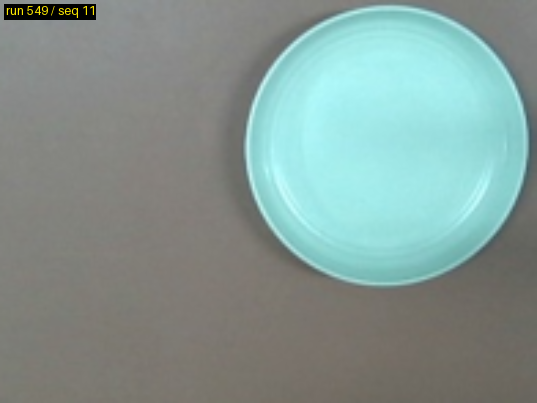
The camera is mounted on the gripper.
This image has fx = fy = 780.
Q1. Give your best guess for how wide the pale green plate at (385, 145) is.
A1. 20.3 cm

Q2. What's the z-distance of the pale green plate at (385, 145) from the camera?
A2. 56.5 cm

